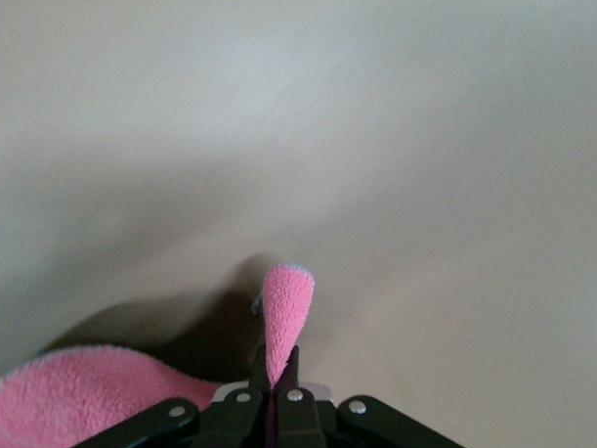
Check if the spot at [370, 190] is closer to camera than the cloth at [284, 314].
No.
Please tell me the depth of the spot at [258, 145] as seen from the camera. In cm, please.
Around 18.7 cm.
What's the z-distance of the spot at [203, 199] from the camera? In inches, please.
Maybe 7.3 in.
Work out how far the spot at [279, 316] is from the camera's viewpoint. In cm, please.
The depth is 15.0 cm.
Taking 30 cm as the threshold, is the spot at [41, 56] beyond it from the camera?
No.
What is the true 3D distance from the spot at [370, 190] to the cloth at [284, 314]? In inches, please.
About 3.6 in.
